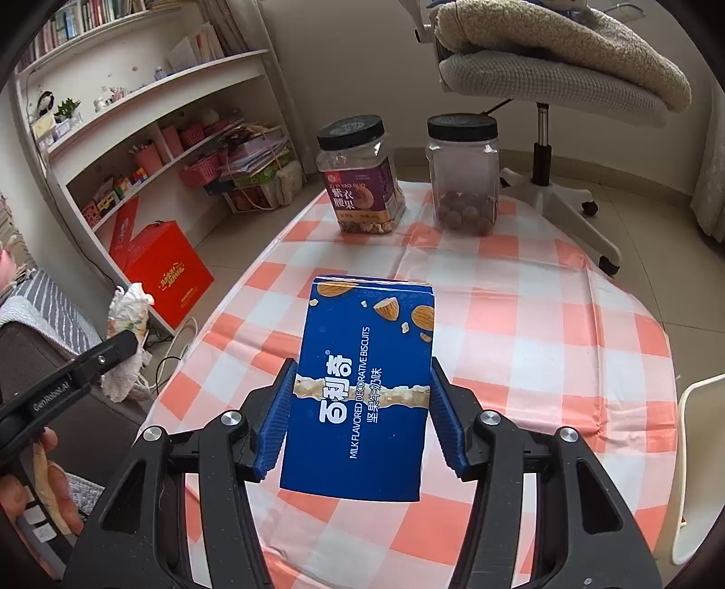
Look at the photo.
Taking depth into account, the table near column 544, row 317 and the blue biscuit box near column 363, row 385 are 24.7 centimeters apart.
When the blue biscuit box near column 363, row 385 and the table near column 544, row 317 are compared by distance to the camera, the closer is the blue biscuit box.
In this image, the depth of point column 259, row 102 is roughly 103.6 centimeters.
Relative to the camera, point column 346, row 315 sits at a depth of 11.8 centimeters.
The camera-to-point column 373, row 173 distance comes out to 34.0 centimeters.
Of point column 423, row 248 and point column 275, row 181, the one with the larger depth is point column 275, row 181.
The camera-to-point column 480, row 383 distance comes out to 23.3 centimeters.
